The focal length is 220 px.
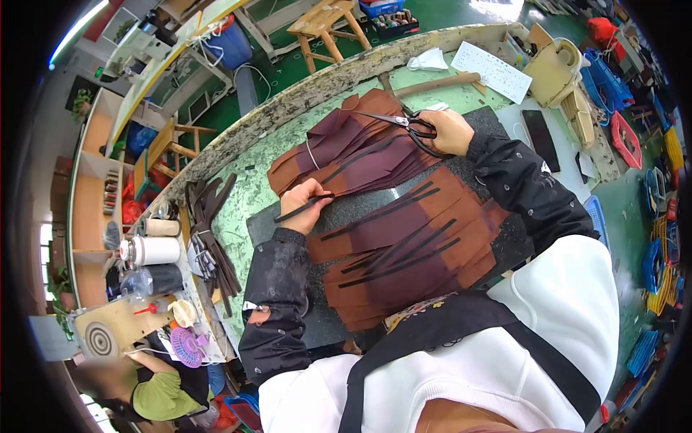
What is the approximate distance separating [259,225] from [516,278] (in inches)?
19.60

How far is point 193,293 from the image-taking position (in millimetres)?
509

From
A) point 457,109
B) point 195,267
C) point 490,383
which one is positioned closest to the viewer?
point 490,383

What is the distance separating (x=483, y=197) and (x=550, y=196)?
6.50 inches

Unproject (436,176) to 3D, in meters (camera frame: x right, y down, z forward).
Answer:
(0.161, -0.082, 0.407)

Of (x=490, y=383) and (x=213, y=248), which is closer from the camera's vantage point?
(x=490, y=383)

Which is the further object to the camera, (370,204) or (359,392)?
(370,204)

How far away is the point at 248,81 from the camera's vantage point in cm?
118.4

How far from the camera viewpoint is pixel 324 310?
43.2 centimetres

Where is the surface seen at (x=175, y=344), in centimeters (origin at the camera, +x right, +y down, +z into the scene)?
(-48.6, 34.4, 37.9)

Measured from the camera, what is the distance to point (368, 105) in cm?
43.9

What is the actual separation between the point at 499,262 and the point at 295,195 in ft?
1.345

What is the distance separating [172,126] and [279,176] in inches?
50.68

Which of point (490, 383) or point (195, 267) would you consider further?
point (195, 267)

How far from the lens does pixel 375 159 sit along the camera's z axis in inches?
16.04

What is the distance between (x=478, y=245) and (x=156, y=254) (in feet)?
2.801

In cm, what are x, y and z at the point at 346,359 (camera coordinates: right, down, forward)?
(-1.2, 22.7, 30.5)

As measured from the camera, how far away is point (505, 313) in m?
0.203

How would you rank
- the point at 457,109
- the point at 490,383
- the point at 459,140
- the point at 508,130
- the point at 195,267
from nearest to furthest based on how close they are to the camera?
the point at 490,383, the point at 459,140, the point at 508,130, the point at 457,109, the point at 195,267

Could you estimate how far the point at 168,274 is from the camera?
1.554ft

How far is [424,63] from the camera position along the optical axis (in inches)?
16.86

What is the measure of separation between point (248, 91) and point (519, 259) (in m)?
1.616

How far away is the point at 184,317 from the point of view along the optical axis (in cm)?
45.5
